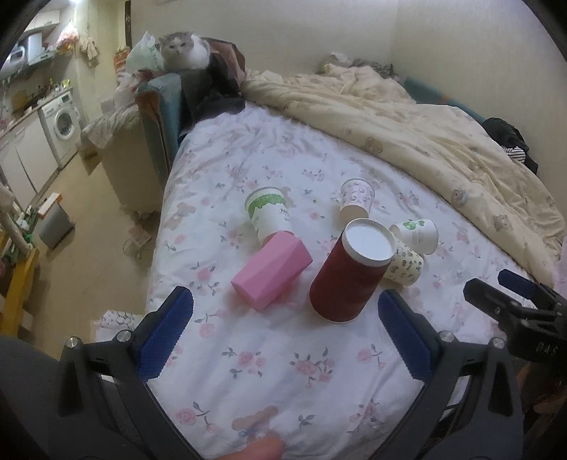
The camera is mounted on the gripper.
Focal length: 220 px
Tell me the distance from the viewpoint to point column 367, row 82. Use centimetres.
~98.8 cm

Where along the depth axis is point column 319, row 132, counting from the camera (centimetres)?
~65.9 cm

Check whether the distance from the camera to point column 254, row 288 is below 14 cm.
Nope

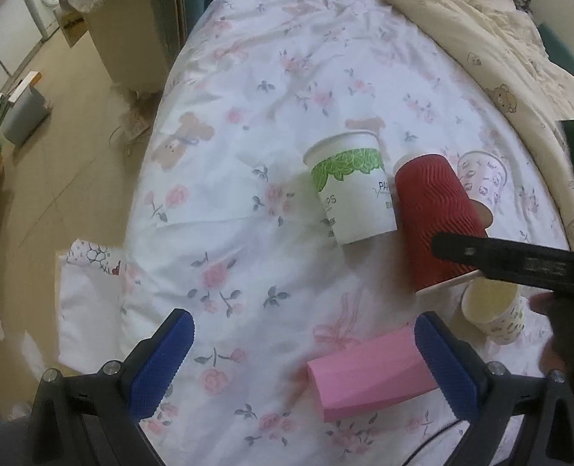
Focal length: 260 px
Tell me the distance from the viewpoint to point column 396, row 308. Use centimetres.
~22.0 cm

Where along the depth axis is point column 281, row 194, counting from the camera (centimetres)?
~23.1 cm

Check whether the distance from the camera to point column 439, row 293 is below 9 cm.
Nope

